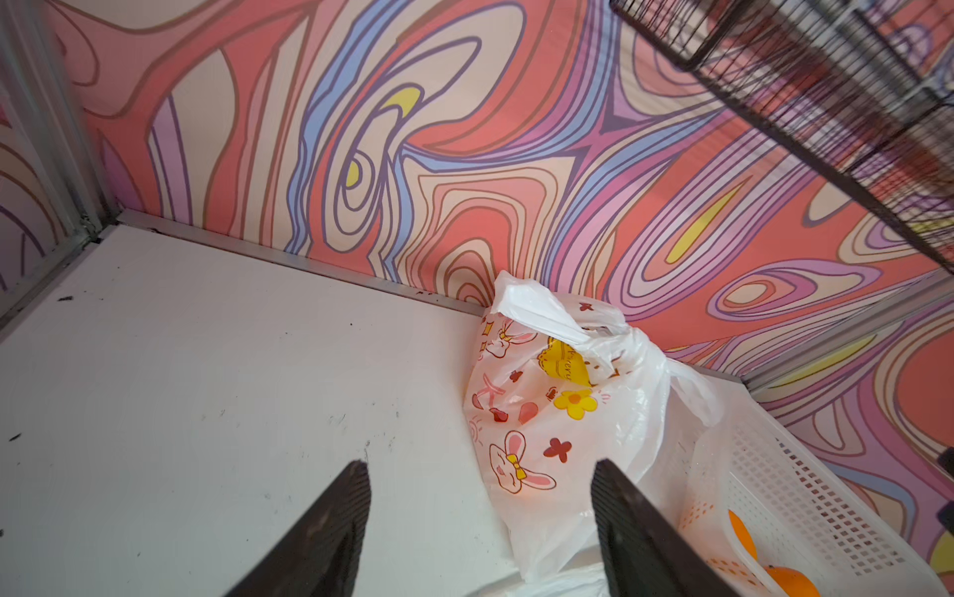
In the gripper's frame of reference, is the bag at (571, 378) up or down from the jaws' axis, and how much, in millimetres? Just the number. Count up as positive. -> -133
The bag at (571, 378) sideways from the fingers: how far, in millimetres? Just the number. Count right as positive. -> 93
